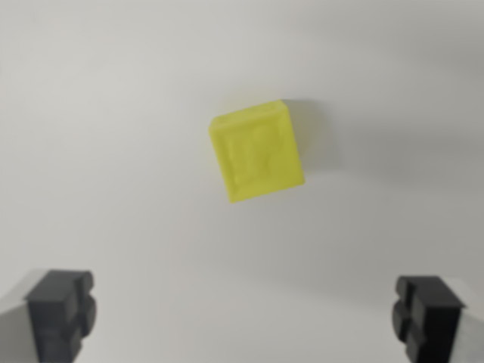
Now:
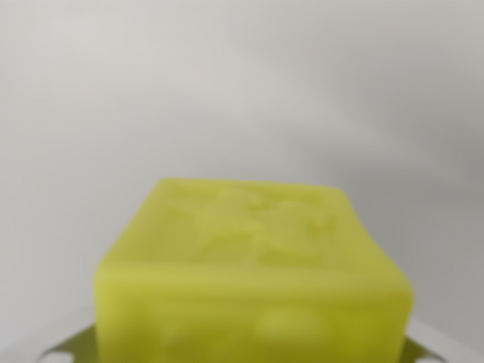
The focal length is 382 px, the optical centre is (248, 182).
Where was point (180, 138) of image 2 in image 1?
[199, 133]
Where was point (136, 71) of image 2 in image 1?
[152, 94]
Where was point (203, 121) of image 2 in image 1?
[212, 115]
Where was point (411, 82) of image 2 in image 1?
[358, 31]
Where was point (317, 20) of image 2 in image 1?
[270, 11]
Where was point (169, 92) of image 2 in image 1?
[181, 102]
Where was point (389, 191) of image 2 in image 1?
[371, 121]
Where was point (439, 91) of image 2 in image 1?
[382, 31]
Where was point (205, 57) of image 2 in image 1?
[198, 67]
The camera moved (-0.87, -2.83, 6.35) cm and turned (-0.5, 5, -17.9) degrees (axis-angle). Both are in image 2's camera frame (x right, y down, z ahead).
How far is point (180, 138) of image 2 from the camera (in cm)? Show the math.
Match in image 1: (199, 133)
Lens distortion: small
With the camera's turn undone = (199, 133) rotated by (0.5, -5, 17.9) degrees = (183, 111)
Parallax in y = 111 - 138 = -27 px
Pixels from centre = 111 - 182 = -71 px
Depth = (focal length · move down - pixels from centre · move ahead) / parallax = (382 · (-2.83) - (-71) · 6.35) / (-27) = (-1081.06 - (-450.85)) / (-27) = -630.21 / (-27) = 23.3 cm
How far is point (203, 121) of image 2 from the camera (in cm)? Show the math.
Match in image 1: (212, 115)
Lens distortion: small
With the camera's turn undone = (212, 115) rotated by (0.5, -5, 17.9) degrees = (202, 98)
Parallax in y = 98 - 121 = -23 px
Pixels from centre = 98 - 182 = -84 px
Depth = (focal length · move down - pixels from centre · move ahead) / parallax = (382 · (-2.83) - (-84) · 6.35) / (-23) = (-1081.06 - (-533.4)) / (-23) = -547.66 / (-23) = 23.8 cm
